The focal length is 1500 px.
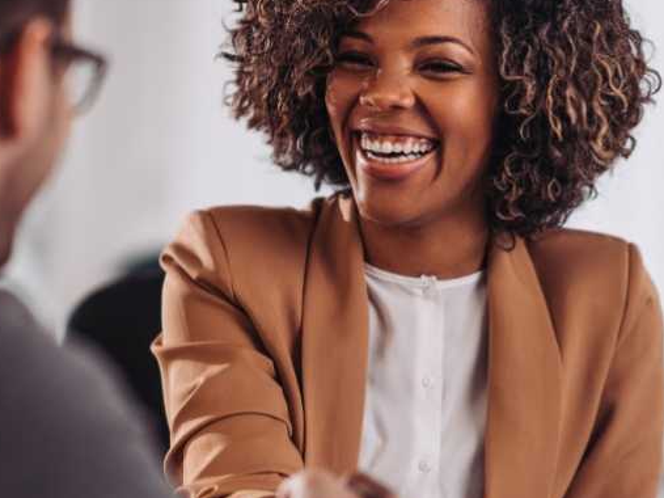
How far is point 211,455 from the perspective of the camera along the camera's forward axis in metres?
1.50

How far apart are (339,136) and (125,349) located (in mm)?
432

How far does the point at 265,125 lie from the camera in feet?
5.90

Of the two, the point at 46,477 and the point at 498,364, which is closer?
the point at 46,477

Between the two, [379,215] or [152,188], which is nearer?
[379,215]

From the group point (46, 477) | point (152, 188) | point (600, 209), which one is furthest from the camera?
point (152, 188)

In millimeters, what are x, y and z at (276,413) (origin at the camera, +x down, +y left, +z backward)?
(170, 57, -1549)

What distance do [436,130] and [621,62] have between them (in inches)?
10.6

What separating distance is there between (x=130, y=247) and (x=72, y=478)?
426cm

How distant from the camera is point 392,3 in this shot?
1.61 m

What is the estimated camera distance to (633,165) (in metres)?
3.77

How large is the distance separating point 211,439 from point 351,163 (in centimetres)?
35

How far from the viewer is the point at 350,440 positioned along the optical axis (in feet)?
5.17

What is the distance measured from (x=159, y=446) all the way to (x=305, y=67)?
0.50 metres

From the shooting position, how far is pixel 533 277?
1.69 m

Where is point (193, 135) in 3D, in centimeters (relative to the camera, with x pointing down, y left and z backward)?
(-37, 45, -488)

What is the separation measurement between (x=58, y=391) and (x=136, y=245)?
423 centimetres

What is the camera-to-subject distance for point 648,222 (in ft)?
12.3

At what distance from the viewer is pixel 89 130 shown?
4939 mm

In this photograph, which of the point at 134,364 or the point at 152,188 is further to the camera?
the point at 152,188

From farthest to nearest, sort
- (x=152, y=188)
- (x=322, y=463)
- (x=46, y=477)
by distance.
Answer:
1. (x=152, y=188)
2. (x=322, y=463)
3. (x=46, y=477)

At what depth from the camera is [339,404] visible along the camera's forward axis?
158 centimetres

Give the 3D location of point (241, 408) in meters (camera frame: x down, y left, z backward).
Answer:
(0.16, 0.09, -1.53)
